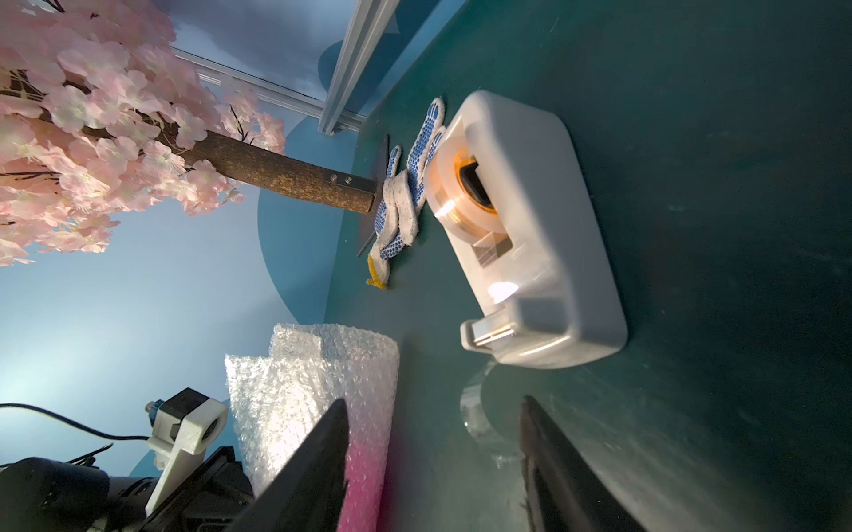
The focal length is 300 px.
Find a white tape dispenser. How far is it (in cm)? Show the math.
Position in the image: (507, 196)
Edge pixels: (452, 246), (593, 212)
Size in pixels = sqrt((593 - 452)^2 + (246 - 212)^2) = 145 px
Real size: about 6.3 cm
Depth = focal length * real size / size in pixels = 300 * 6.3 / 145 = 13.0 cm
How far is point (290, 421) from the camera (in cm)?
24.5
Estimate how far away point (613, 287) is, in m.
0.113
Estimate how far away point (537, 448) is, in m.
0.079
